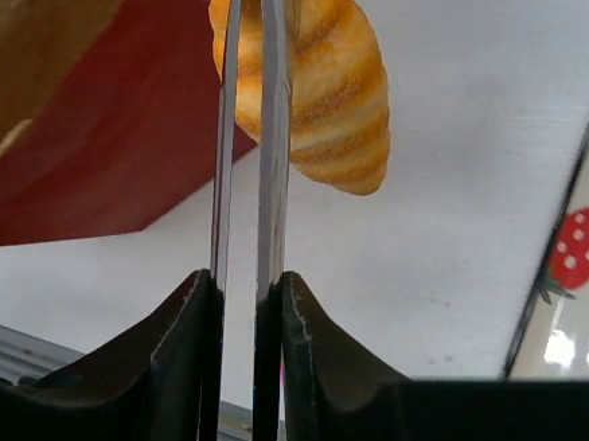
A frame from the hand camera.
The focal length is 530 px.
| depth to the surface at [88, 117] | 34.0 cm. |
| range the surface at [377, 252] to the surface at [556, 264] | 14.9 cm. |
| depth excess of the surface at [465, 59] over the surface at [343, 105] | 24.0 cm. |
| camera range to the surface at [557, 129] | 42.0 cm. |
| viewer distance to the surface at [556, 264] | 41.8 cm. |
